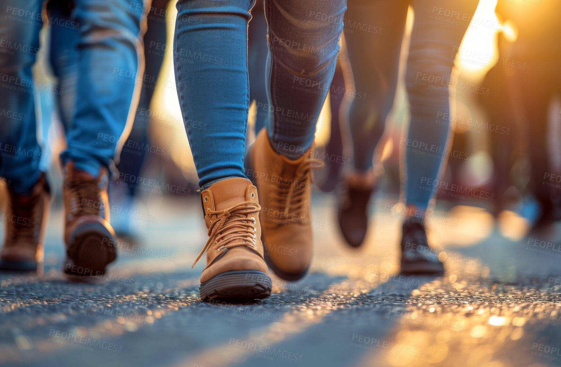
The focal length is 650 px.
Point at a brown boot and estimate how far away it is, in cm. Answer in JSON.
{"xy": [284, 206], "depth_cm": 97.4}
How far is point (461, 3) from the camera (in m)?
1.126
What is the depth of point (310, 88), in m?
0.902
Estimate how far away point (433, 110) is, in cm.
117.3
